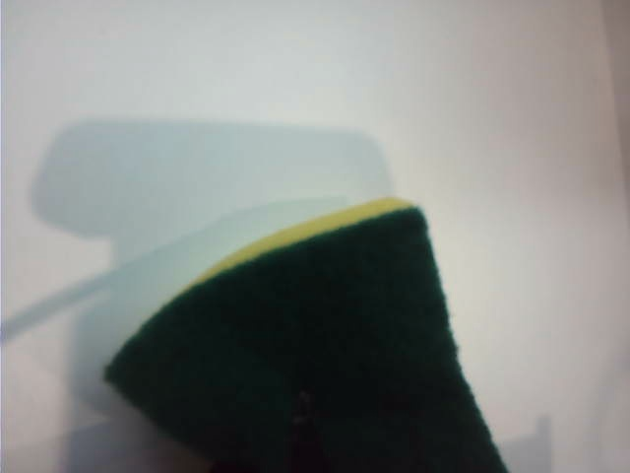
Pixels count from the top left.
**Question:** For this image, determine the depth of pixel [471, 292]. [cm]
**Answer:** 13 cm from the camera.

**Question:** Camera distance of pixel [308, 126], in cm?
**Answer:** I'd say 12 cm.

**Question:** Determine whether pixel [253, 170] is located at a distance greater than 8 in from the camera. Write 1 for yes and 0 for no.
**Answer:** 0

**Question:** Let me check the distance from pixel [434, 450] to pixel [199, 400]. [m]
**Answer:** 0.05 m

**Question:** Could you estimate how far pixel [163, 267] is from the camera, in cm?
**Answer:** Around 10 cm.

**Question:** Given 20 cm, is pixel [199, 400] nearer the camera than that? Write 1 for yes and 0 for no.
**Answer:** 1

